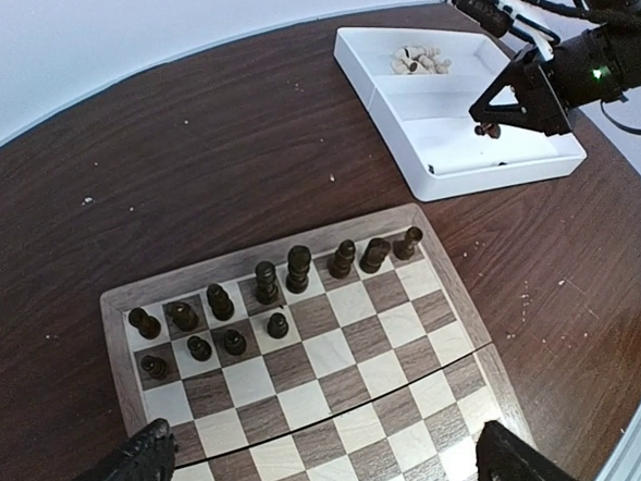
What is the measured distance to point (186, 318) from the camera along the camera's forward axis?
23.2cm

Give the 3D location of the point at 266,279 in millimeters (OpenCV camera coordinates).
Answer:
(-35, 25, 235)

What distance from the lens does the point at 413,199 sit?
0.363 metres

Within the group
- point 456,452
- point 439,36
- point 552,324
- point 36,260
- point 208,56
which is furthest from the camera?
point 439,36

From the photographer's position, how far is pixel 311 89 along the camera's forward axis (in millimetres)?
430

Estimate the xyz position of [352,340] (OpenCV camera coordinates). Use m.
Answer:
(0.023, 0.073, 0.262)

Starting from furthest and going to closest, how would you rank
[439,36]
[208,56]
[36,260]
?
[439,36] → [208,56] → [36,260]

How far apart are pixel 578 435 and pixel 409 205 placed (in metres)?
0.286

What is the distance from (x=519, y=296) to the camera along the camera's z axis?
1.065 feet

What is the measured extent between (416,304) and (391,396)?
7.7cm

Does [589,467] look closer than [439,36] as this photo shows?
Yes

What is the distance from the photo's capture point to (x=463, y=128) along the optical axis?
42.5 cm

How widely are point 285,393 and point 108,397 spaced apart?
146 mm

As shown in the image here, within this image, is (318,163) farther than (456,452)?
Yes

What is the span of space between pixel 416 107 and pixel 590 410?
15.85 inches

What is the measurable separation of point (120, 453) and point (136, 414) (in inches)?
7.25

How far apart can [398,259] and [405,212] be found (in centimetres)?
4.9

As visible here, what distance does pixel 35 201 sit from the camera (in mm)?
313

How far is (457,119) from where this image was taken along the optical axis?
1.419ft

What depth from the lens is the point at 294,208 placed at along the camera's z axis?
1.121 ft

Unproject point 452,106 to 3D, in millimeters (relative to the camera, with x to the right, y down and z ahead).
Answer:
(174, -180, 445)

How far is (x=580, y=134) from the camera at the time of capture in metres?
0.485

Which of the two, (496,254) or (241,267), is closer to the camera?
(241,267)
